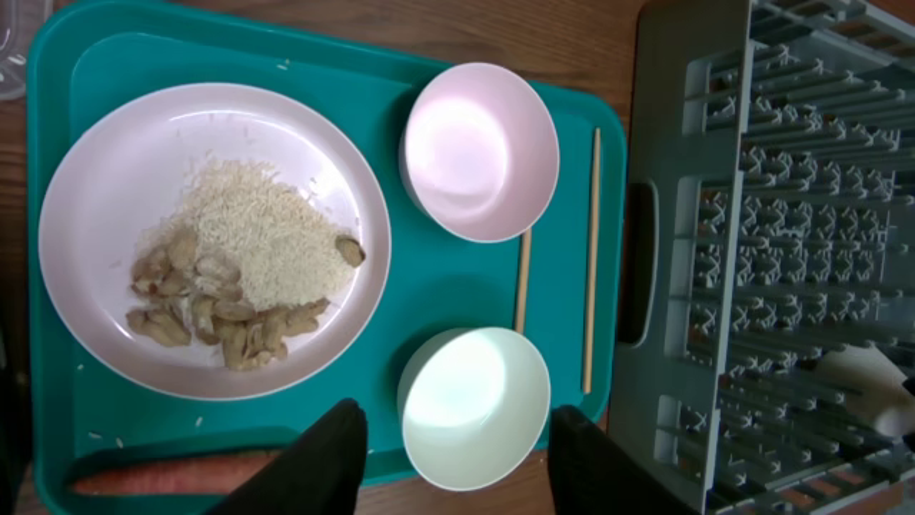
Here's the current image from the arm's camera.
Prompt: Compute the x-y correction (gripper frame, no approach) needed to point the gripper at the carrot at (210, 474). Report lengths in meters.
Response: left: 0.149, down: 0.166

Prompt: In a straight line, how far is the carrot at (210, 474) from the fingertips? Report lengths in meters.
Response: 0.253

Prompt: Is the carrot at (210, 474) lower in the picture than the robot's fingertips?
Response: yes

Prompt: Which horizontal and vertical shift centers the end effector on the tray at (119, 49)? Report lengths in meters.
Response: left: 0.188, up: 0.064

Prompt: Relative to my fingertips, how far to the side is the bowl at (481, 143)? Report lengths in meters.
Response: right: 0.017

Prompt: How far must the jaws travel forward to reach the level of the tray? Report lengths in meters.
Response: 0.208

